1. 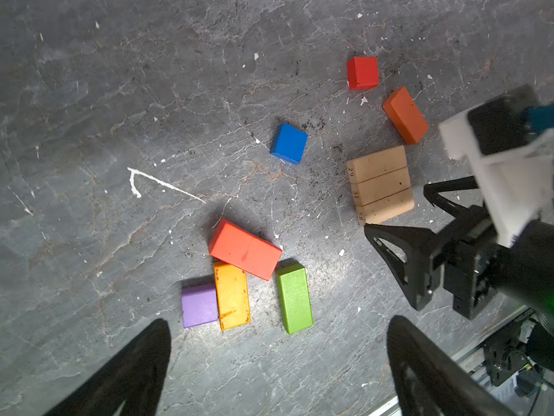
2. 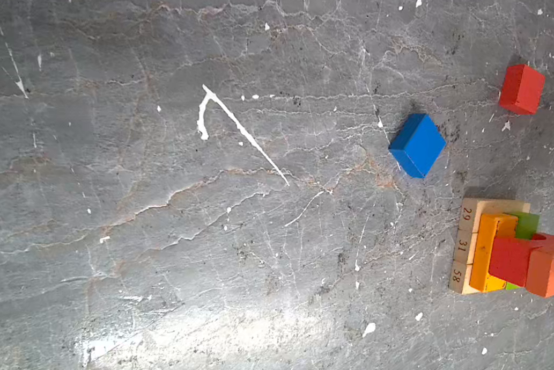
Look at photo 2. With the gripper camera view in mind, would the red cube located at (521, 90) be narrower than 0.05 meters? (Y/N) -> Y.
